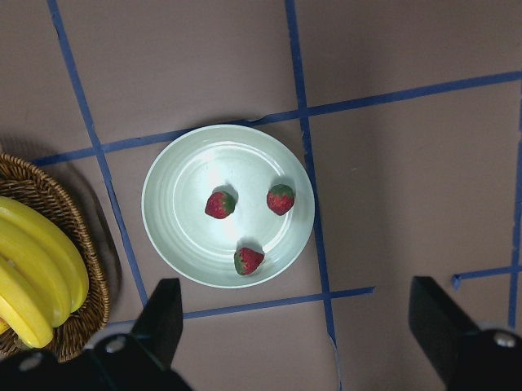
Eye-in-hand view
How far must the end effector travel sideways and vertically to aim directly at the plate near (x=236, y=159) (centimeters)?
Left 5.2 centimetres; up 2.1 centimetres.
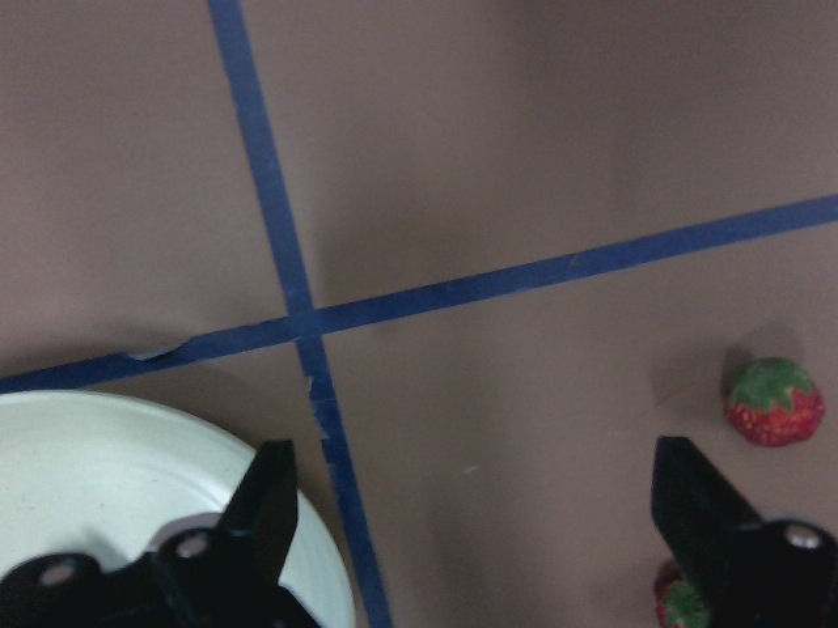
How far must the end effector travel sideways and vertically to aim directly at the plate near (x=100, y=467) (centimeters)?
Left 13.3 centimetres; down 3.1 centimetres.
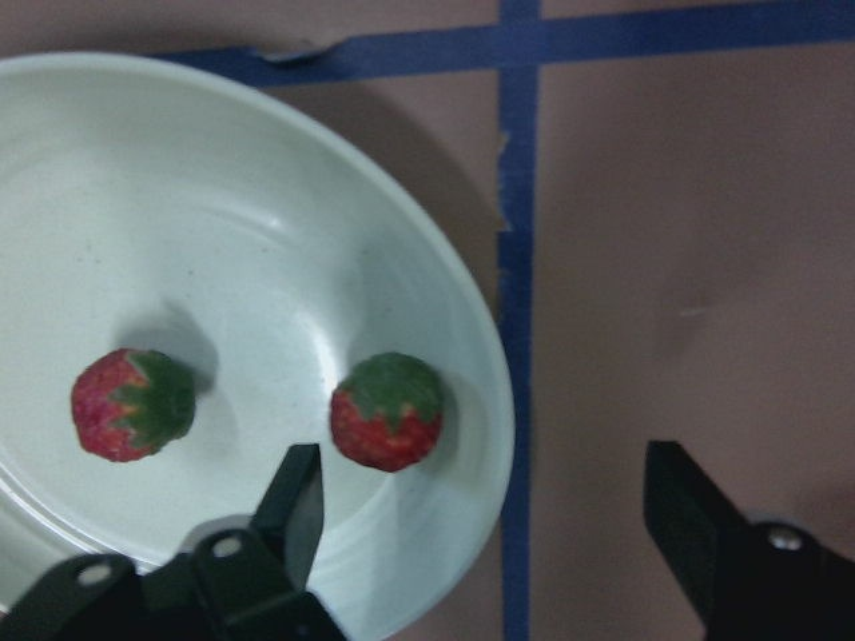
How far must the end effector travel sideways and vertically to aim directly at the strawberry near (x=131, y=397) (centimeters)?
Left 9.2 centimetres; up 1.7 centimetres.
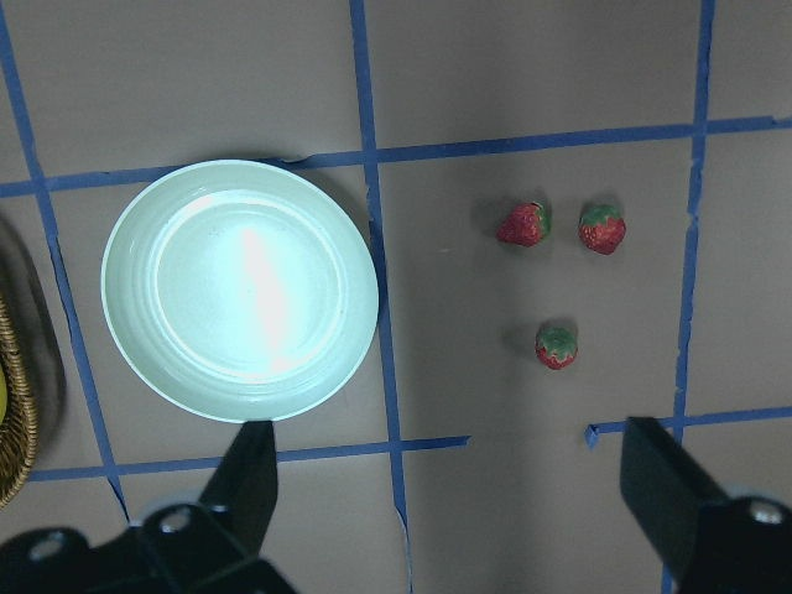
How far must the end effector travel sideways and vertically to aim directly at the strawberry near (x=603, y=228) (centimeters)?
Right 12.1 centimetres; up 3.3 centimetres.
